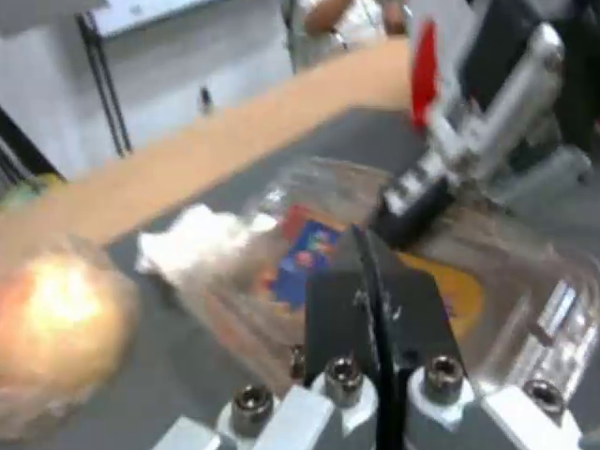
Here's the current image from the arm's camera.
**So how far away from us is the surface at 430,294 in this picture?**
About 0.118 m

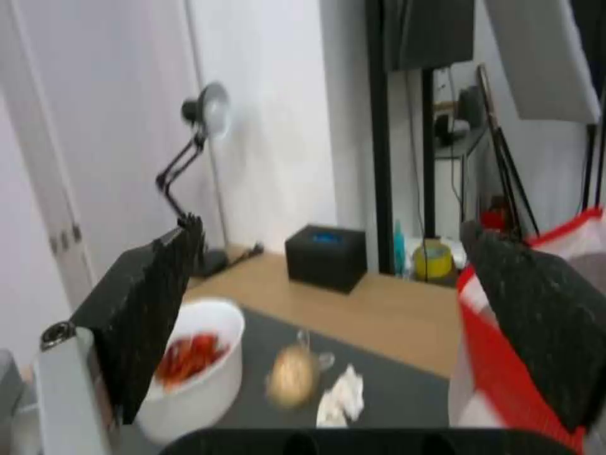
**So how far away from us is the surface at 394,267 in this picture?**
About 1.039 m

